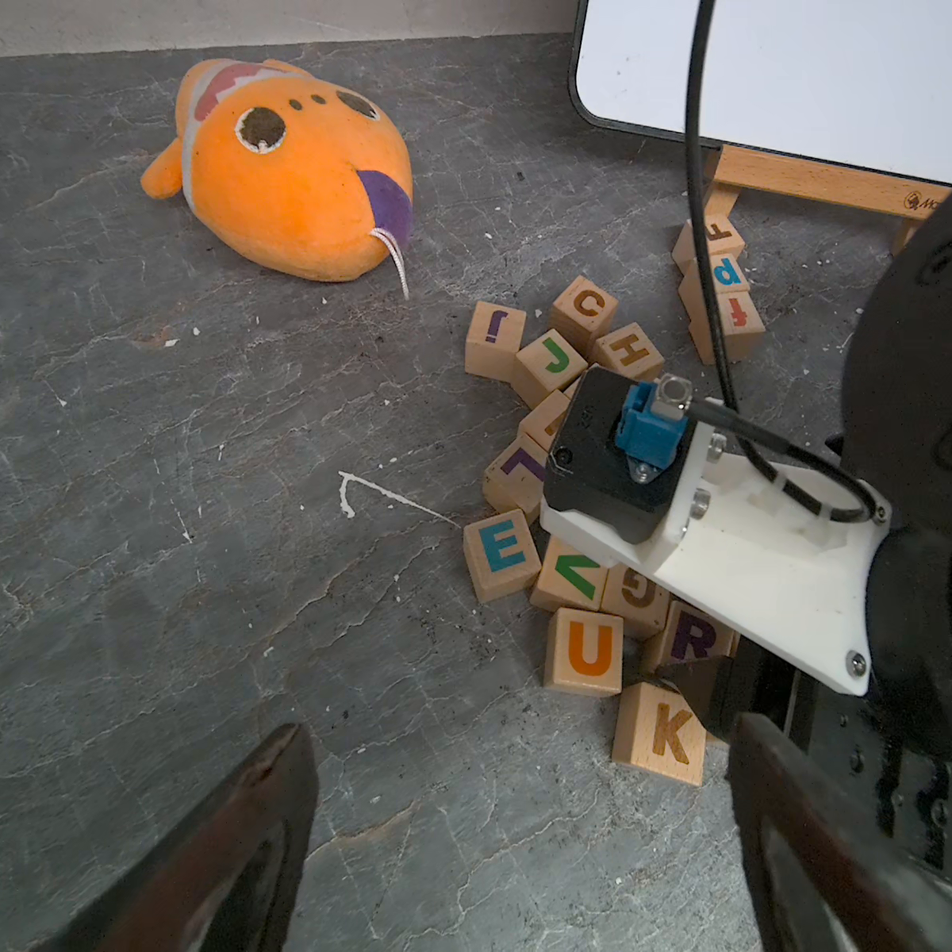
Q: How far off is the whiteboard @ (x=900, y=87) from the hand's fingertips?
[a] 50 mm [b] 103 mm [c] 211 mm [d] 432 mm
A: [d]
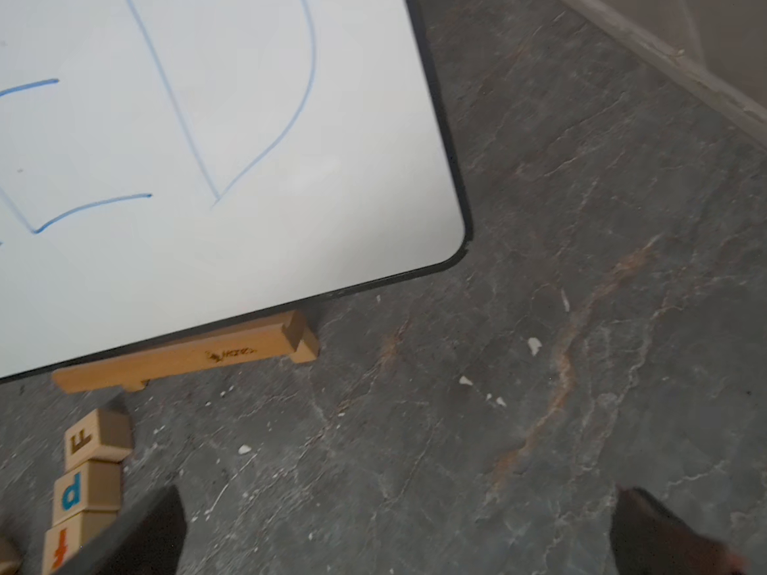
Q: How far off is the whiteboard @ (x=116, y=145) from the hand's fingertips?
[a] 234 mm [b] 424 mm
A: [a]
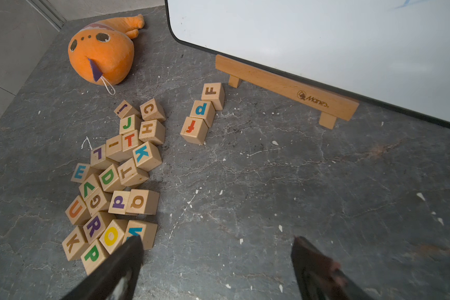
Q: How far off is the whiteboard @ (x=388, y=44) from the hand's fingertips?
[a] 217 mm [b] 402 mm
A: [a]
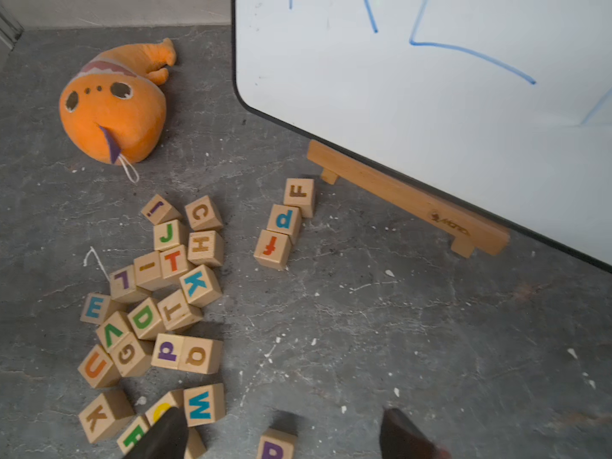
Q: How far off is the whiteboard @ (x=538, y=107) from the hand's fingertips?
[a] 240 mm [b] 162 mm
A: [a]
